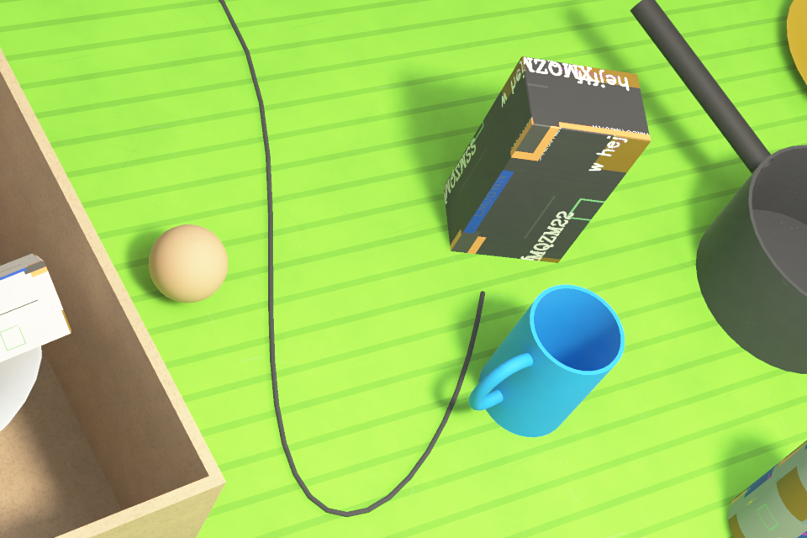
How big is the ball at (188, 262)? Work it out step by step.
Physical size ≈ 5.5 cm
Edges: (160, 291), (215, 236)
Size in pixels = √((215 − 160)² + (291 − 236)²) = 78 px
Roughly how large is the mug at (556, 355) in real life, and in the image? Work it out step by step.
Physical size ≈ 12.3 cm
Edges: (502, 426), (601, 298)
Size in pixels = √((601 − 502)² + (426 − 298)²) = 162 px
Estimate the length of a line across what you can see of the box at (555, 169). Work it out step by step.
Physical size ≈ 11.2 cm
Edges: (481, 125), (606, 199)
Size in pixels = √((606 − 481)² + (199 − 125)²) = 145 px
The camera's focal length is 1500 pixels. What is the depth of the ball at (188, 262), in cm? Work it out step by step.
Depth = focal length × physical size ÷ size in pixels = 1500 × 5.5 ÷ 78 = 105.8 cm
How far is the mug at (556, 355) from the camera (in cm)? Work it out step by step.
Depth = focal length × physical size ÷ size in pixels = 1500 × 12.3 ÷ 162 = 113.9 cm
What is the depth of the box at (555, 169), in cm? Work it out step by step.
Depth = focal length × physical size ÷ size in pixels = 1500 × 11.2 ÷ 145 = 115.9 cm
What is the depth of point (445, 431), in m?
1.114
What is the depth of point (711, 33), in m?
1.441
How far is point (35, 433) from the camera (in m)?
1.007
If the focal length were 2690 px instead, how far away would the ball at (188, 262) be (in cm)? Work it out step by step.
Depth = focal length × physical size ÷ size in pixels = 2690 × 5.5 ÷ 78 = 189.7 cm
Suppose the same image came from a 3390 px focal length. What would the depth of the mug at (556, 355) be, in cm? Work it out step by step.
Depth = focal length × physical size ÷ size in pixels = 3390 × 12.3 ÷ 162 = 257.4 cm
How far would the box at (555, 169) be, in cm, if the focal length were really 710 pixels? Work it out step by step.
Depth = focal length × physical size ÷ size in pixels = 710 × 11.2 ÷ 145 = 54.8 cm
